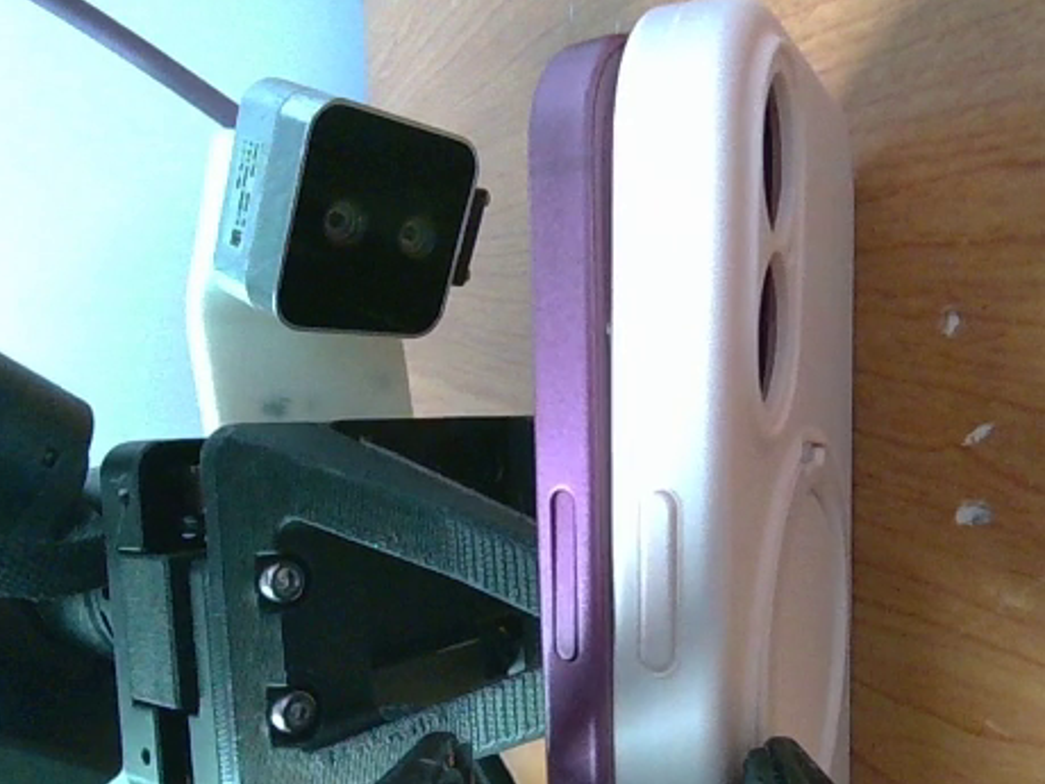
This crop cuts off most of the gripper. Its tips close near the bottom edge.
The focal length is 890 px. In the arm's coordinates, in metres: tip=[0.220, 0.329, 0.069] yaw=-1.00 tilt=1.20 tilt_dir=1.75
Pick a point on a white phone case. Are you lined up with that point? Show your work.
White phone case: pixel (732, 162)
Spot straight below the gripper: (612, 768)
Gap right in the picture ≈ 0.011 m
Gap up in the picture ≈ 0.061 m
Picture right, in the arm's axes = (cos(yaw), sin(yaw)) = (cos(-1.00), sin(-1.00)) = (0.540, -0.841)
Picture up, in the arm's axes = (-sin(yaw), cos(yaw)) = (0.841, 0.540)
Move = gap right × picture right + gap up × picture up = 0.011 × (0.540, -0.841) + 0.061 × (0.841, 0.540) = (0.057, 0.024) m
New position = tip + move = (0.220, 0.329) + (0.057, 0.024) = (0.277, 0.353) m
Distance to move = √(0.057² + 0.024²) = 0.062 m
Lined up (within 0.02 m)? 0.062 ≥ 0.02, so no
